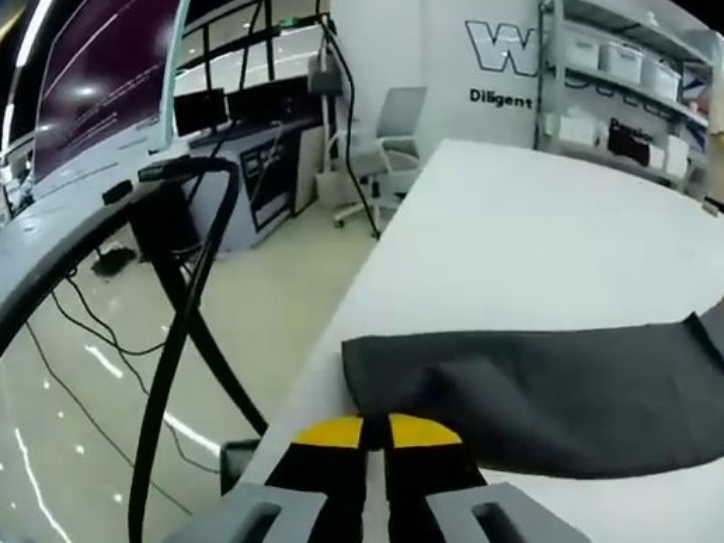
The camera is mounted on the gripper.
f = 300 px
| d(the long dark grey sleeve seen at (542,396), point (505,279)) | 5 inches |
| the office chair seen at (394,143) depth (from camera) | 71 inches |
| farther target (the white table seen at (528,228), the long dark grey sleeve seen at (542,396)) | The white table |
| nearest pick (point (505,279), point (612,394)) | Point (612,394) |
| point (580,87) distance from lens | 62 inches |
